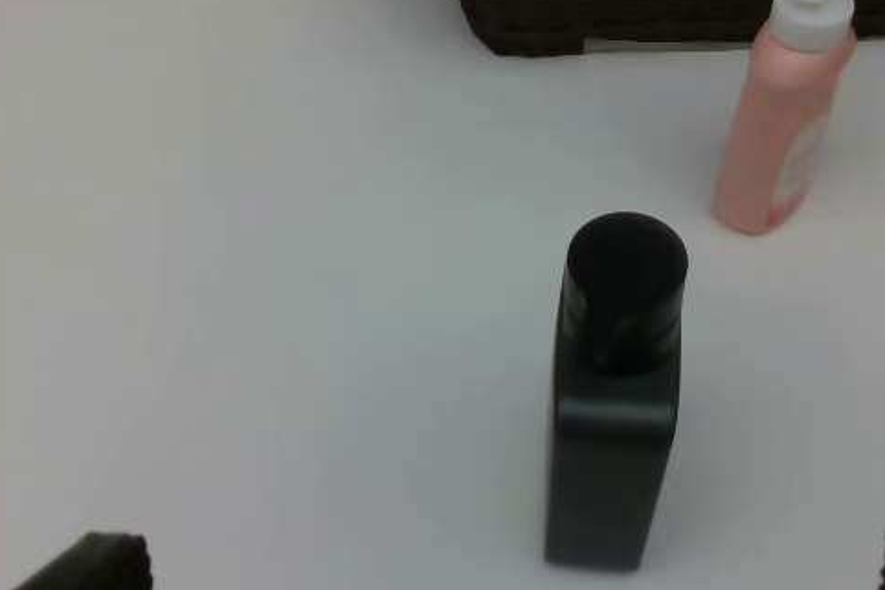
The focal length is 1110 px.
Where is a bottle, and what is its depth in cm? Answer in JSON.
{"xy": [803, 48], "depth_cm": 38.4}
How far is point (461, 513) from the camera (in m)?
0.392
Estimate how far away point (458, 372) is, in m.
0.428
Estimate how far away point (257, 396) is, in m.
0.421
